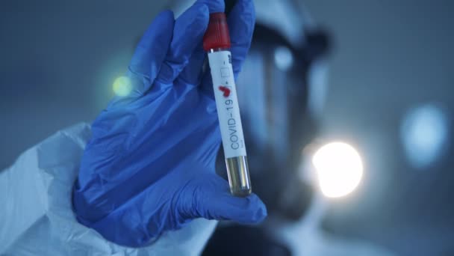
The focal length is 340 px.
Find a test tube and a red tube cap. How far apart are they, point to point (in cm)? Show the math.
Test tube: at (227, 104), depth ≈ 19.0 cm
Red tube cap: at (216, 33), depth ≈ 19.2 cm
Gap across the image ≈ 4.1 cm
Depth gap = 19.2 - 19.0 = 0.2 cm
Straight-line distance = √(gap across the image² + depth gap²) = √(4.1² + 0.2²) = 4.1 cm
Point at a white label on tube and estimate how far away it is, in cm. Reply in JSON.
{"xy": [227, 103], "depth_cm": 19.0}
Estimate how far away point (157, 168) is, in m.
0.23
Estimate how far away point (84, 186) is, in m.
0.22
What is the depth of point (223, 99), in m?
0.19
